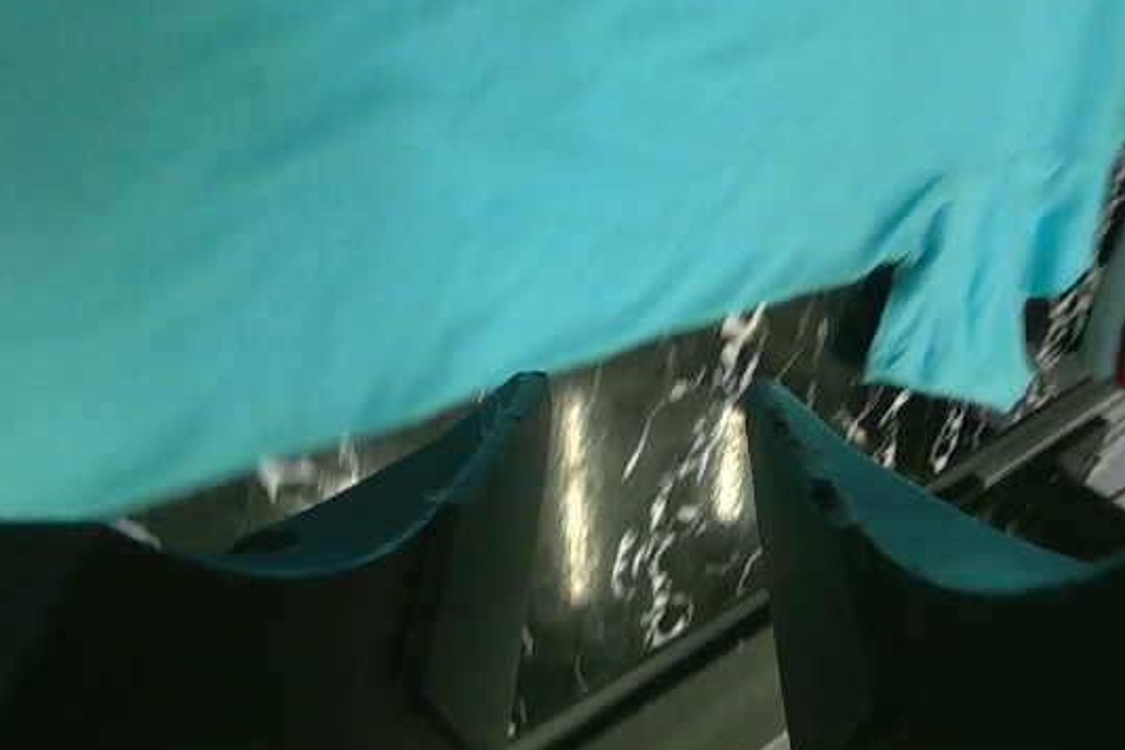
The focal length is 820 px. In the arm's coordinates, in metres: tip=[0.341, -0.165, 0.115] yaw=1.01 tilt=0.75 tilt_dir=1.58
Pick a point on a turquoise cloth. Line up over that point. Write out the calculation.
Turquoise cloth: at (405, 93)
Spot straight below the gripper: (418, 223)
Offset right in the image ≈ 0.001 m
Offset up in the image ≈ 0.035 m
Image right, in the arm's axes = (cos(yaw), sin(yaw)) = (cos(1.01), sin(1.01)) = (0.532, 0.847)
Image up, in the arm's axes = (-sin(yaw), cos(yaw)) = (-0.847, 0.532)
Move = offset right × image right + offset up × image up = 0.001 × (0.532, 0.847) + 0.035 × (-0.847, 0.532) = (-0.029, 0.019) m
Target = tip + move = (0.341, -0.165) + (-0.029, 0.019) = (0.312, -0.146) m
Length of the move = √((-0.029)² + 0.019²) = 0.035 m
Already lined up (within 0.02 m)? 0.035 ≥ 0.02, so no
